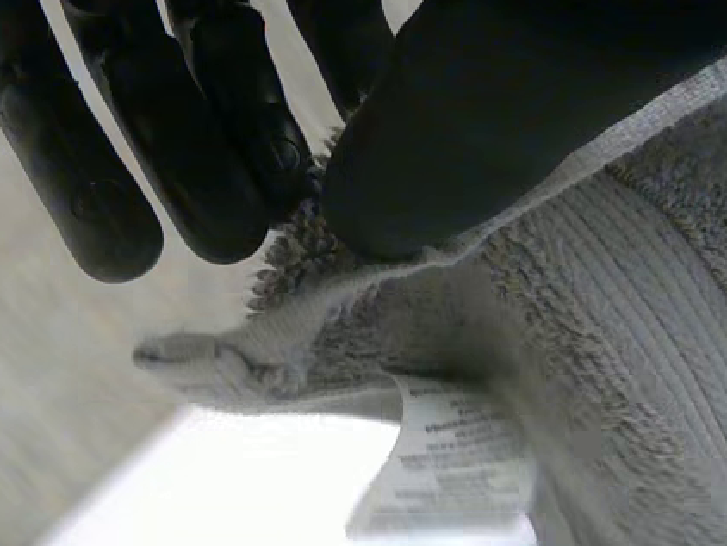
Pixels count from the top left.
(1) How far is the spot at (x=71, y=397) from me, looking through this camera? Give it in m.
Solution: I'd say 0.678 m.
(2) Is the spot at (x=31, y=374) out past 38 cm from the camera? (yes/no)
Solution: Yes.
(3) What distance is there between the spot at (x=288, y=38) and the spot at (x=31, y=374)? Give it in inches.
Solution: They're about 17.3 in apart.
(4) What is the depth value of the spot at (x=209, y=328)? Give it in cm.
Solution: About 73.1 cm from the camera.
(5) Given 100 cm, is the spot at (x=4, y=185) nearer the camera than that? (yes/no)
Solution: Yes.
